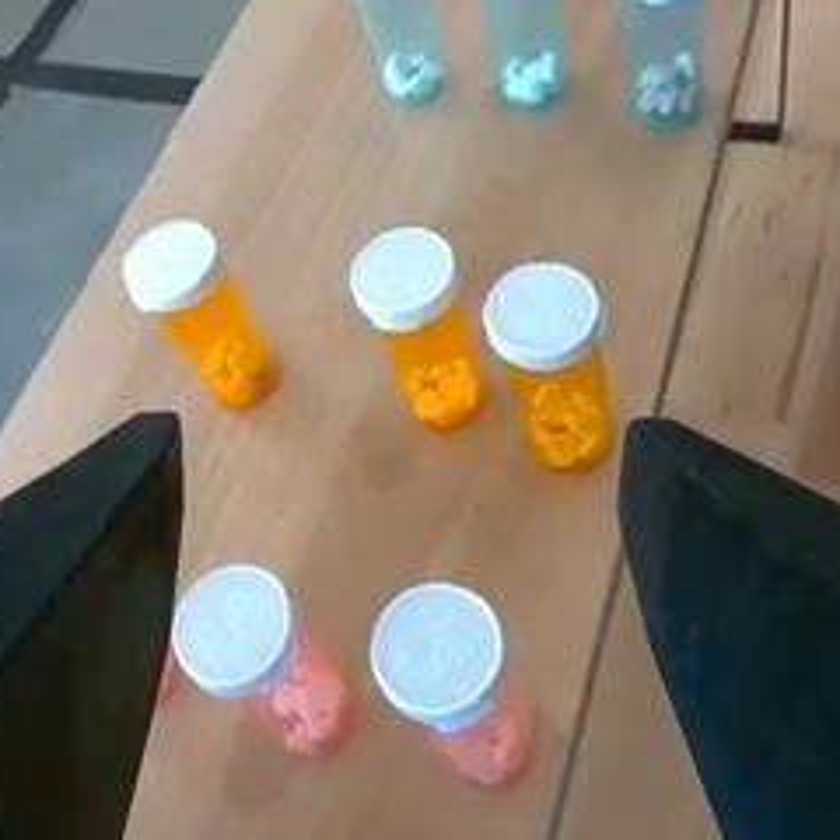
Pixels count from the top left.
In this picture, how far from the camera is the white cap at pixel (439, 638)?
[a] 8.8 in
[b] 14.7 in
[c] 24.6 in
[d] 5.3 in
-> a
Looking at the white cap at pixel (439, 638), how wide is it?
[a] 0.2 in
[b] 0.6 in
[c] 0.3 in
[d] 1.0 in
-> d
